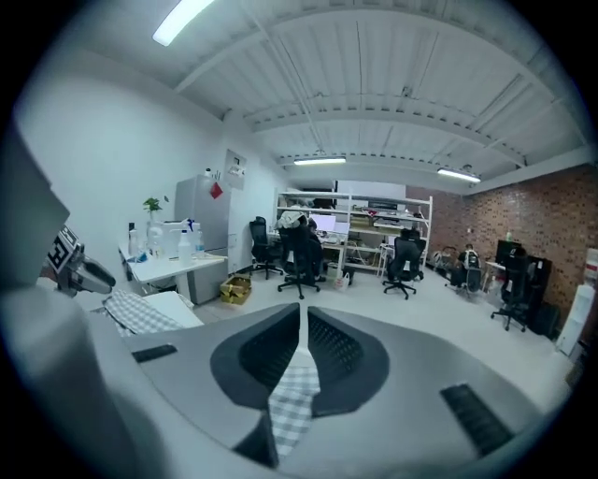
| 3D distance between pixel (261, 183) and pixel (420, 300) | 3.92 m |
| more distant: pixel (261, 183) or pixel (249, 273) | pixel (261, 183) |
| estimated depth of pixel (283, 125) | 2.00 m |
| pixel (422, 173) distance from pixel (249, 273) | 4.82 m |
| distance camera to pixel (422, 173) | 2.78 m |
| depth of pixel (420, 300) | 1.79 m |
